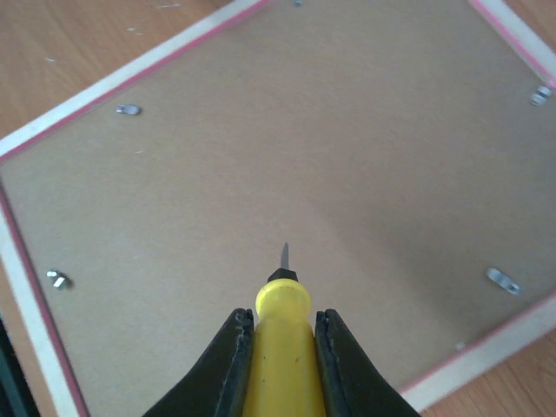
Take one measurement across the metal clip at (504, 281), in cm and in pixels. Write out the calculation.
Real size ~ 2.5 cm
Endpoints: (487, 269), (519, 292)
Size in the image = sqrt((519 - 487)**2 + (292 - 269)**2) = 39 px
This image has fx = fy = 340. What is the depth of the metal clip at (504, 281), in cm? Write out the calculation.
Distance = focal length * real size / size in the image = 340 * 2.5 / 39 = 21.8 cm
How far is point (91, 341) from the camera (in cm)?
25.4
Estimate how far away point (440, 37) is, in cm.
27.3
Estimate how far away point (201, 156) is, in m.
0.270
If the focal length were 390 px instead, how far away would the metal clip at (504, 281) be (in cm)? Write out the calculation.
Distance = focal length * real size / size in the image = 390 * 2.5 / 39 = 25.0 cm
